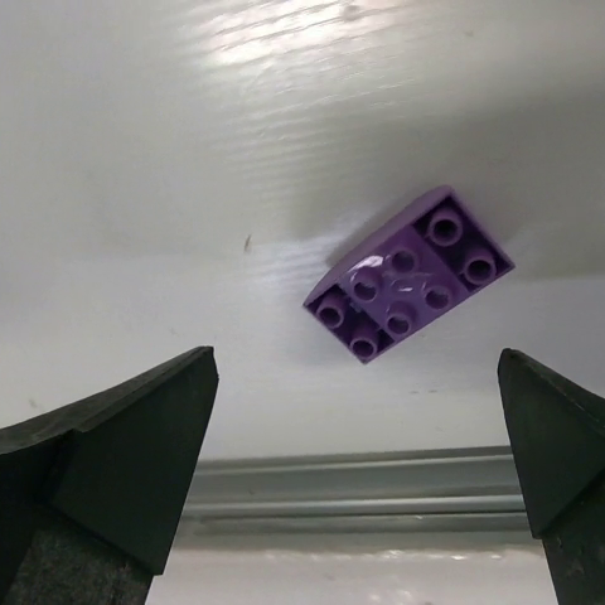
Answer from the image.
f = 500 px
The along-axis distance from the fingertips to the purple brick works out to 25 mm.
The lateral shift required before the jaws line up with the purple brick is 22 mm to the right.
